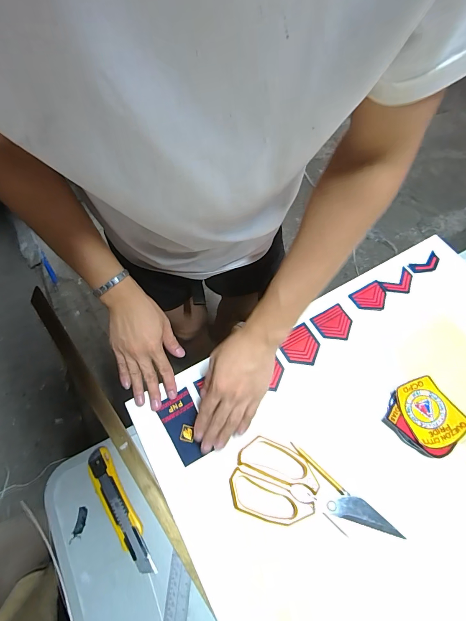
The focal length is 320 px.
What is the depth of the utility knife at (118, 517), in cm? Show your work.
Edge pixels: (93, 450), (149, 574)
Actual size across the view ≈ 18.5 cm
Apparent size = √((149 - 93)² + (574 - 450)²) = 136 px
Distance = focal length · actual size / apparent size = 320 · 18.5 / 136 = 43.5 cm
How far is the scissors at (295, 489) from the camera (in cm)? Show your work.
Edge pixels: (230, 493), (405, 538)
Actual size across the view ≈ 24.6 cm
Apparent size = √((405 - 230)² + (538 - 493)²) = 181 px
Distance = focal length · actual size / apparent size = 320 · 24.6 / 181 = 43.5 cm
